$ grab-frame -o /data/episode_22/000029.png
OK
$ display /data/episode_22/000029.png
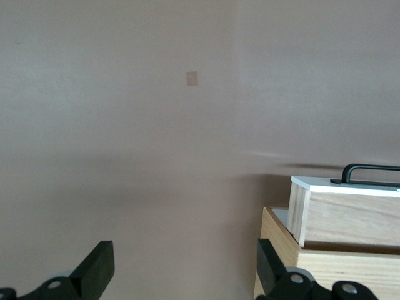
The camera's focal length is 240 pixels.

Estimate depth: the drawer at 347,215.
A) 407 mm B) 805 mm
A) 407 mm
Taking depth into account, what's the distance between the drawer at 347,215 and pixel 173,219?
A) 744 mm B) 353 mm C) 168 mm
B) 353 mm
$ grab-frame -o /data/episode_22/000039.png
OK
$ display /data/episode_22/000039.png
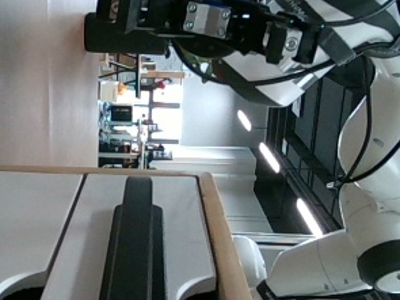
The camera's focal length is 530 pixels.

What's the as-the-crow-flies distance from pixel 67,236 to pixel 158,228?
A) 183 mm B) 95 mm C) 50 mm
C) 50 mm
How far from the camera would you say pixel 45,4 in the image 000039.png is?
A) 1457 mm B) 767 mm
B) 767 mm
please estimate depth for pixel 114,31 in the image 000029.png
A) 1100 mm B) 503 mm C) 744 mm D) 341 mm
B) 503 mm
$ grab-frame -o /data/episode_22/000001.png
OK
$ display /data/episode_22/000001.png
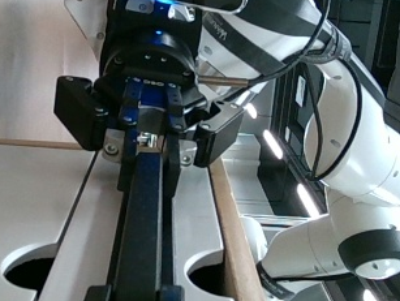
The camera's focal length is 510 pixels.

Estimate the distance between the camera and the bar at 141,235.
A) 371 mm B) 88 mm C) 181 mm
C) 181 mm
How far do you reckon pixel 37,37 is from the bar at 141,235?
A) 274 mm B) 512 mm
B) 512 mm
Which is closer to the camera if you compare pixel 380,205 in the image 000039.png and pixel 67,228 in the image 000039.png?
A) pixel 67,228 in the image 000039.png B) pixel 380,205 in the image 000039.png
A) pixel 67,228 in the image 000039.png
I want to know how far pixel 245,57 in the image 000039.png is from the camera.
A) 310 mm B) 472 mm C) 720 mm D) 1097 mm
B) 472 mm
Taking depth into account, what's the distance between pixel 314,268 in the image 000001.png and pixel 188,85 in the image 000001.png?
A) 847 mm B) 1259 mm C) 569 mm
C) 569 mm
